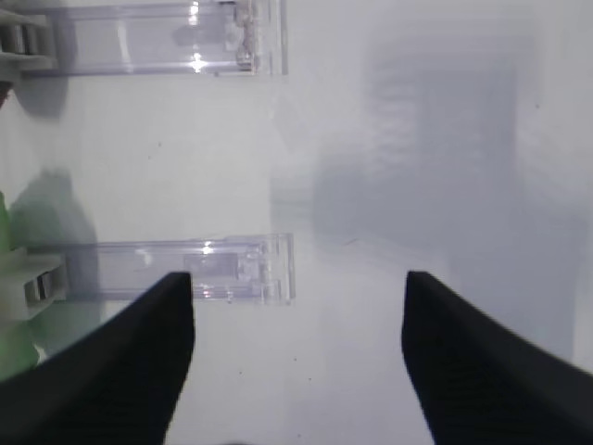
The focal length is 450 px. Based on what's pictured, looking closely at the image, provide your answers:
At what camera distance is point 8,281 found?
221 millimetres

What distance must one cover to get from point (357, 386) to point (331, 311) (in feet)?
0.159

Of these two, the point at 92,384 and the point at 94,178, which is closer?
the point at 92,384

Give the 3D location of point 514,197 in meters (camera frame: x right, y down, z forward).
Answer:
(0.115, -0.006, 0.243)

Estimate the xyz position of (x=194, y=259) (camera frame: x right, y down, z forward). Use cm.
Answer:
(-6.0, 2.9, 25.7)

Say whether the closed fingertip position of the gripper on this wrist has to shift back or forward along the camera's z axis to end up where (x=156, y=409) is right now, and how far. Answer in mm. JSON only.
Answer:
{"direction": "back", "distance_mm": 28}

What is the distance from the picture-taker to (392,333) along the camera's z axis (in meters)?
0.261

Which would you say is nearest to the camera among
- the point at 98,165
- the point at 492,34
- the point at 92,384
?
the point at 92,384

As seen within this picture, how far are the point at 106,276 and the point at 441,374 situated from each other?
0.711 feet

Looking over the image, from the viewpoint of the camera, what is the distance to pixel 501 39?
22.8cm

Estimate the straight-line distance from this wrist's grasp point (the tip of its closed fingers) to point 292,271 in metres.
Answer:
0.134

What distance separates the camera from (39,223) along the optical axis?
256 mm

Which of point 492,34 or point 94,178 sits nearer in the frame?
point 492,34

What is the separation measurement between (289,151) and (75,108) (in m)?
0.116

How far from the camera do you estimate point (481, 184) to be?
24.2 centimetres

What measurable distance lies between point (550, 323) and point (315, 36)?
203mm

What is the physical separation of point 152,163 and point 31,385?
191 millimetres

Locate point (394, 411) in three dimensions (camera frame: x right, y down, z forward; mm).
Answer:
(56, 120, 270)

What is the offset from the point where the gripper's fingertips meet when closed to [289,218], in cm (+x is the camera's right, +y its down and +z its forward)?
(-0.5, -2.0, 12.8)

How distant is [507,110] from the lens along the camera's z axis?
0.234m

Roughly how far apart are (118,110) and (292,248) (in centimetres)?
12.0

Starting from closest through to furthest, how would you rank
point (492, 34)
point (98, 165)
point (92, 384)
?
point (92, 384) < point (492, 34) < point (98, 165)

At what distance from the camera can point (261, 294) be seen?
0.259m

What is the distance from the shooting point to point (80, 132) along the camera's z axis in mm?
246

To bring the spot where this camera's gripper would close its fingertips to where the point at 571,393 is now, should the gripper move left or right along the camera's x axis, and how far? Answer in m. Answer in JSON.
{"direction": "right", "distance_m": 0.039}

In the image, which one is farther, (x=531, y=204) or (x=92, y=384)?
(x=531, y=204)

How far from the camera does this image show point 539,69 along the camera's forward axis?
230 millimetres
